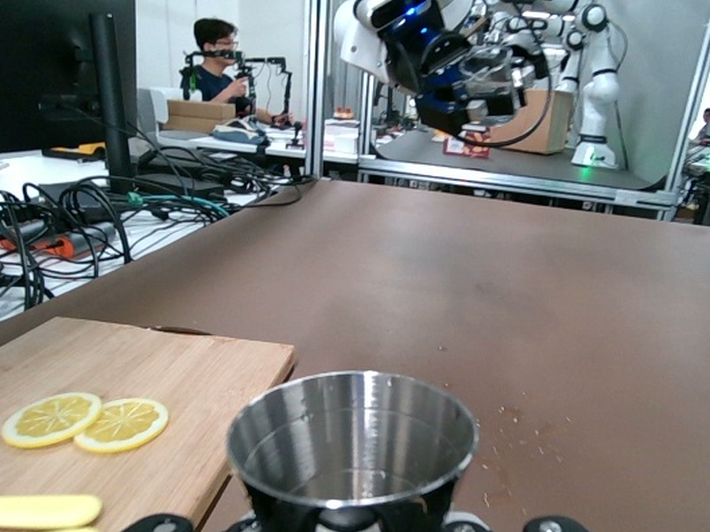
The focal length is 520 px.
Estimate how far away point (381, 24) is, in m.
0.540
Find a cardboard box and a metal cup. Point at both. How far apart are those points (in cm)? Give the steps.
Cardboard box: at (186, 115), depth ≈ 245.5 cm
Metal cup: at (348, 461), depth ≈ 13.7 cm
Gap across the image ≈ 132.9 cm
Depth gap = 245.5 - 13.7 = 231.8 cm
Distance = √(gap across the image² + depth gap²) = √(132.9² + 231.8²) = 267.2 cm
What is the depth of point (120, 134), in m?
0.970
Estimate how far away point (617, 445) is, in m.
0.430
